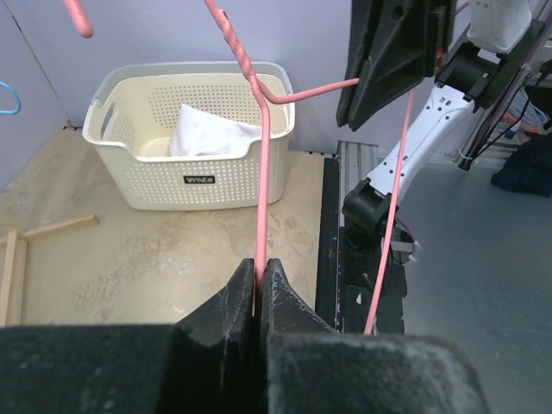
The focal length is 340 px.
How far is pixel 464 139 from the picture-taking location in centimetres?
78.7

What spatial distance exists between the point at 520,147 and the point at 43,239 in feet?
3.55

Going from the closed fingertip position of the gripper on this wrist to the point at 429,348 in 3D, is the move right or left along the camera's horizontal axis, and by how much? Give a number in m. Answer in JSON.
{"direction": "right", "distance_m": 0.022}

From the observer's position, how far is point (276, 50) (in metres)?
0.72

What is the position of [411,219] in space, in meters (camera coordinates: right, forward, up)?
(0.277, 0.705, -0.020)

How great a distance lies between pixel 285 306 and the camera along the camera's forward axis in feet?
0.30

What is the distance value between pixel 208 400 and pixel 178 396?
0.02m

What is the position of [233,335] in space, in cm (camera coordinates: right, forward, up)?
(-1.0, 7.0, -2.6)

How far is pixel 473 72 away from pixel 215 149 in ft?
1.60

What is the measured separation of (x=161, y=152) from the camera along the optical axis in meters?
0.82

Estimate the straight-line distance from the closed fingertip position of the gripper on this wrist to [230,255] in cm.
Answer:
50.8

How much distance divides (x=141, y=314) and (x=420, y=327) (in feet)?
1.55

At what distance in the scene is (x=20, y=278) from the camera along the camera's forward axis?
585 millimetres

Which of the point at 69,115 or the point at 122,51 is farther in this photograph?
the point at 69,115

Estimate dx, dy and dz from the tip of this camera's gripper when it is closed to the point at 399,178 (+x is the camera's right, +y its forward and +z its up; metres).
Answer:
(0.196, 0.377, 0.074)

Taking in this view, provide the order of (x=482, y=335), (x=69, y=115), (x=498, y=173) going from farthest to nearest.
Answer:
(x=69, y=115) > (x=498, y=173) > (x=482, y=335)

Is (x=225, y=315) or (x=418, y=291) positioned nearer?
(x=225, y=315)

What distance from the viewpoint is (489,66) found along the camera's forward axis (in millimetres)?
478

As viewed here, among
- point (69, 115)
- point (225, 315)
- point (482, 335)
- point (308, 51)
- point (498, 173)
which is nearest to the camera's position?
point (225, 315)

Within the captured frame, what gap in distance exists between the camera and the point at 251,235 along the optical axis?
676 mm

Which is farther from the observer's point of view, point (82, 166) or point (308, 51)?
point (82, 166)

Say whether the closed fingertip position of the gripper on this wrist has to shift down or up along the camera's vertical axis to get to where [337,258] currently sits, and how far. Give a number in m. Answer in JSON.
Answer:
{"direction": "down", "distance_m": 0.069}

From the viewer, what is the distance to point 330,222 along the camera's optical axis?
0.71 m

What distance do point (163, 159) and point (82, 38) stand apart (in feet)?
1.36

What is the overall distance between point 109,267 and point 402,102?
28.08 inches

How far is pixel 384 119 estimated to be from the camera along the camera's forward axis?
81.1 centimetres

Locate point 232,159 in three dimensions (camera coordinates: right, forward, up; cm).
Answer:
(-8.4, 59.3, 8.8)
